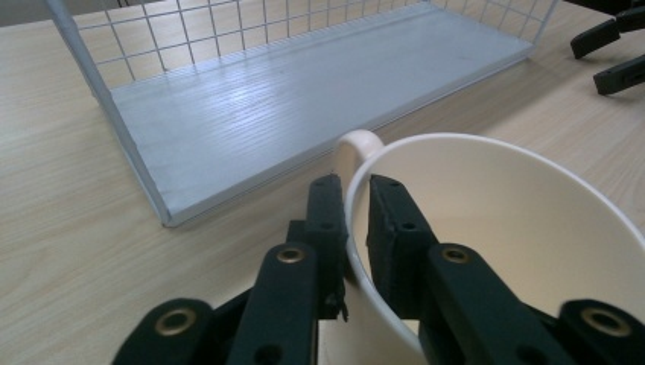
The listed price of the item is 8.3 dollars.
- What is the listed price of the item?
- 8.3 dollars.
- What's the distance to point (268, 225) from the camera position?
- 198 millimetres
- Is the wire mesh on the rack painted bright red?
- No, it is white or light grey.
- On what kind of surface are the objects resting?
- A light wood-grain tabletop.
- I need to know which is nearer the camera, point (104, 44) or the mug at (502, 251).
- the mug at (502, 251)
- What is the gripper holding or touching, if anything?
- The rim of a white cup.
